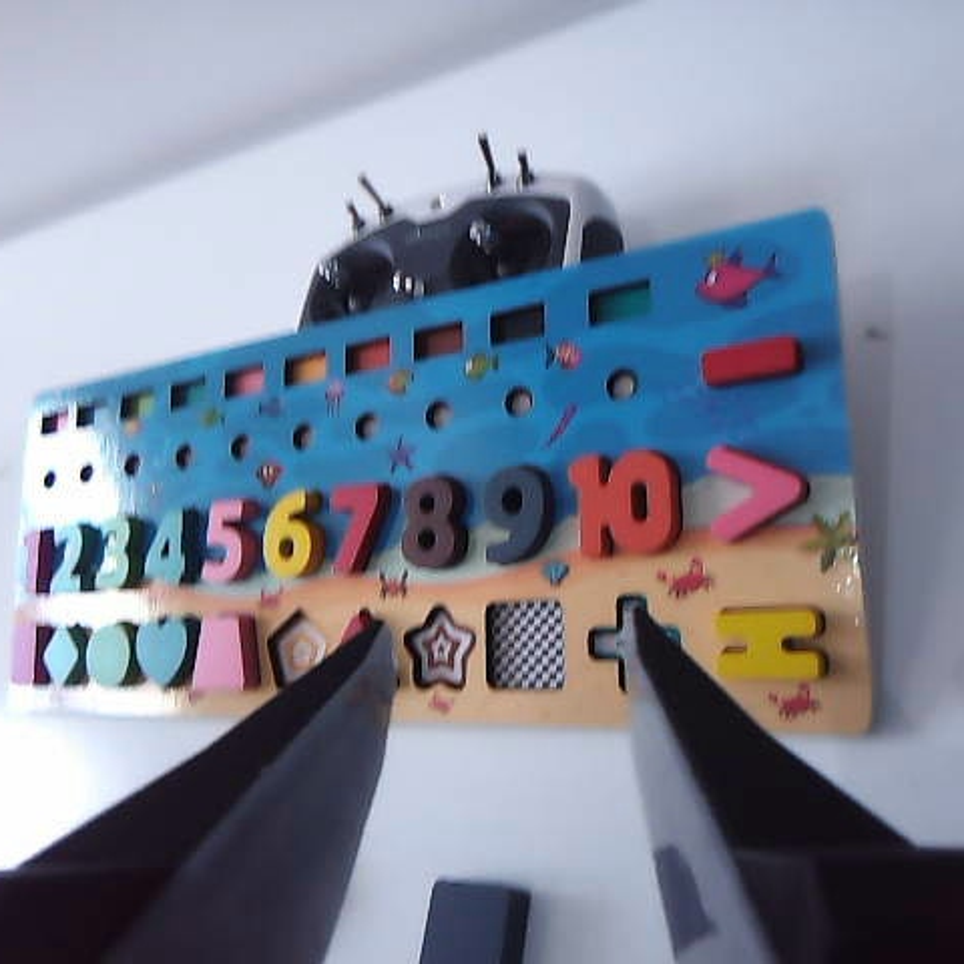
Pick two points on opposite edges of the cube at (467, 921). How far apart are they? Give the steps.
Physical size ≈ 3.4 cm
Edge pixels: (426, 921), (527, 921)
Apparent size = 527 - 426 = 101 px
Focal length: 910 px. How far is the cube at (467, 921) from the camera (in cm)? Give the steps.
Distance = focal length · physical size / apparent size = 910 · 3.4 / 101 = 30.6 cm
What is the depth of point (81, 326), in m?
0.67
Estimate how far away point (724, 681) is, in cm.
29.8
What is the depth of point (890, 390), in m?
0.34
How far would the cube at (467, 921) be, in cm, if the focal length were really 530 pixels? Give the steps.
Distance = focal length · physical size / apparent size = 530 · 3.4 / 101 = 17.8 cm
